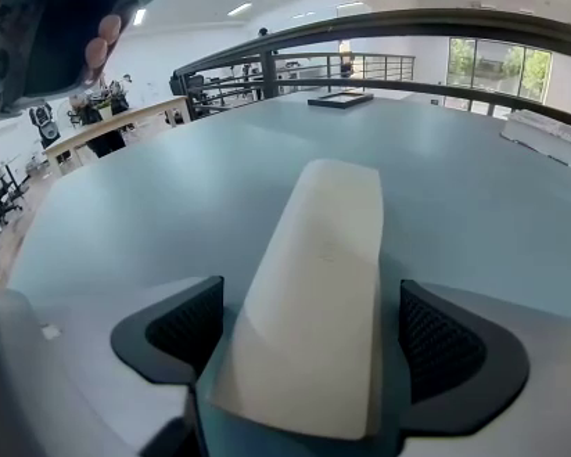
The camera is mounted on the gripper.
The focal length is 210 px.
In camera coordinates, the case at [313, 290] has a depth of 8 centimetres.
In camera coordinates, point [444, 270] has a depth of 11 centimetres.
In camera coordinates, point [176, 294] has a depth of 7 centimetres.
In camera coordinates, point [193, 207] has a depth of 20 centimetres.
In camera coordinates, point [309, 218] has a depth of 10 centimetres.
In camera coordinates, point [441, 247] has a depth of 12 centimetres.
